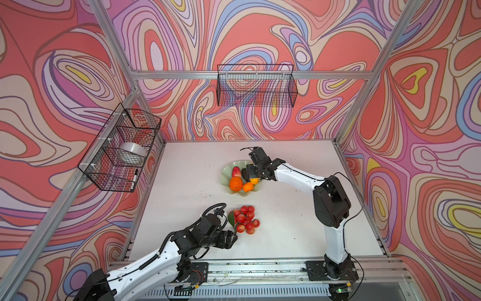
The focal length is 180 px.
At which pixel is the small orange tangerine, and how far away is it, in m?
(247, 186), 0.957 m
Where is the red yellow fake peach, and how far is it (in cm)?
(236, 172), 101.9 cm
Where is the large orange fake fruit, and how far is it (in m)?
(236, 182), 0.960 m
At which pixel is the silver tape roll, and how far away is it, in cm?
(130, 150), 75.8 cm
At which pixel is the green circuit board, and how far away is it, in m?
(179, 290), 0.721 m
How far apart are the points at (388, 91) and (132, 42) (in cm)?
118.4
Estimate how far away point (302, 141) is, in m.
1.27
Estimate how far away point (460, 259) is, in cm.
56.3
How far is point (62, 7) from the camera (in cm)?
57.9
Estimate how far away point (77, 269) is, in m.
0.61
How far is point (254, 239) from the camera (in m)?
0.84
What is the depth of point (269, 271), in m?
0.76
